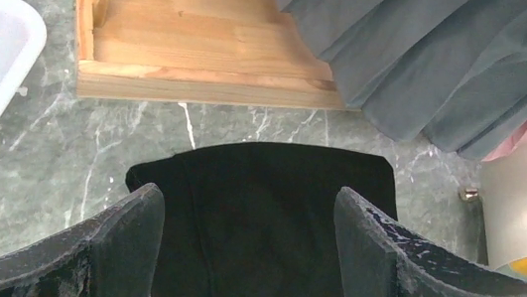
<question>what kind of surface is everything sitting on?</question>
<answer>it's a grey surface with a marble-like pattern of pale veins.</answer>
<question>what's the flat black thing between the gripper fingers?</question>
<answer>a piece of black fabric</answer>
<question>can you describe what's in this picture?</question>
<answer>a dark piece of fabric lies flat between two black gripper fingers at the bottom. behind it there's a light wooden tray or box, with grey draped fabric at the top right. part of a white object shows at the top left, and a pale object is cut off at the right edge.</answer>
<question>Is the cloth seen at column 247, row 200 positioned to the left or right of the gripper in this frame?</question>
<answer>left</answer>
